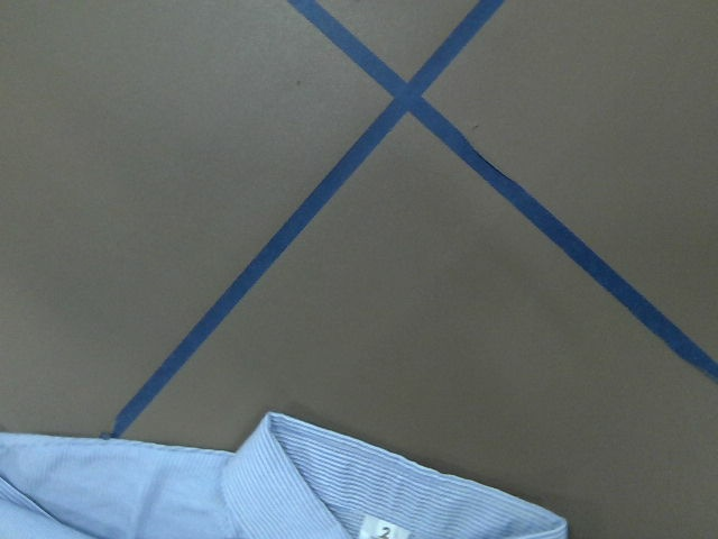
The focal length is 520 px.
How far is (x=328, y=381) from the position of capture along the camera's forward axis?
289 millimetres

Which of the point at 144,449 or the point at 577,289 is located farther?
the point at 144,449

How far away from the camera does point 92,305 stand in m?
0.312

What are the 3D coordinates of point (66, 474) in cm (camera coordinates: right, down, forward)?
(-17.8, 12.5, 31.4)

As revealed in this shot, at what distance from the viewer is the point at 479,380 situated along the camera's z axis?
0.275 m

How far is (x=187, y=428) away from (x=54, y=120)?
20.2 cm

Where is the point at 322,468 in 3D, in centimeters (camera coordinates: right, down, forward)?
(-2.1, 11.2, 29.0)

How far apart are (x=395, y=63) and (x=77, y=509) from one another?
320mm

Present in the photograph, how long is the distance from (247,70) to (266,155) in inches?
1.96

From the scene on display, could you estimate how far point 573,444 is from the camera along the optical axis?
0.267 meters

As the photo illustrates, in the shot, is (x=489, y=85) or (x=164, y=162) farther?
(x=164, y=162)

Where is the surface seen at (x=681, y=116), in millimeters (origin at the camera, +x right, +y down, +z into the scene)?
(158, -75, 254)

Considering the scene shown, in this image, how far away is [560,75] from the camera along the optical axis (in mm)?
264

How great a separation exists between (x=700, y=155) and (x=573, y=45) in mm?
83

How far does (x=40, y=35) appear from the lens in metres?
0.316

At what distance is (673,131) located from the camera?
0.255m

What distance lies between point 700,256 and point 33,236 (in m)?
0.374

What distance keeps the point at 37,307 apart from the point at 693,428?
37.3 centimetres

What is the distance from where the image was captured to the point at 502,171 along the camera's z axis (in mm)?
270

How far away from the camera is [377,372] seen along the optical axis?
11.19 inches
